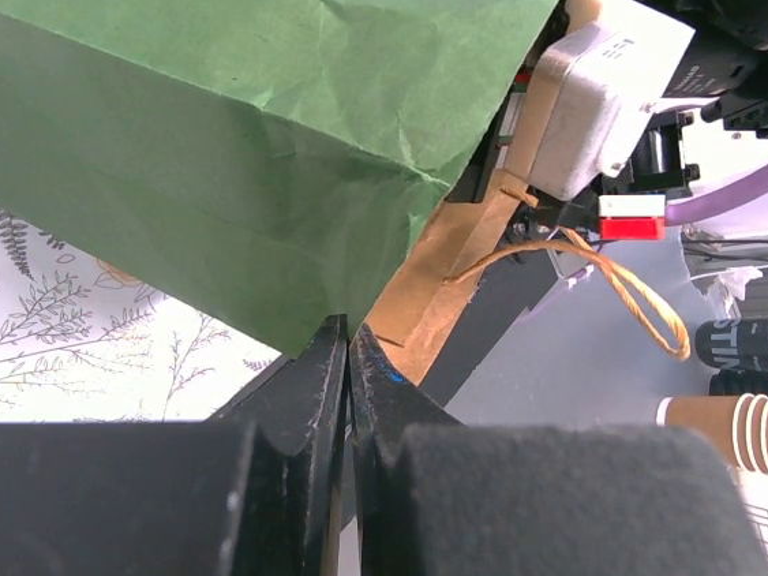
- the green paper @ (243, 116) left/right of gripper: Left.
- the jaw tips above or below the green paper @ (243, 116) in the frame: Below.
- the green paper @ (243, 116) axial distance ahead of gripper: 2 cm.
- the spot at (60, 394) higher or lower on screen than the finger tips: Lower.
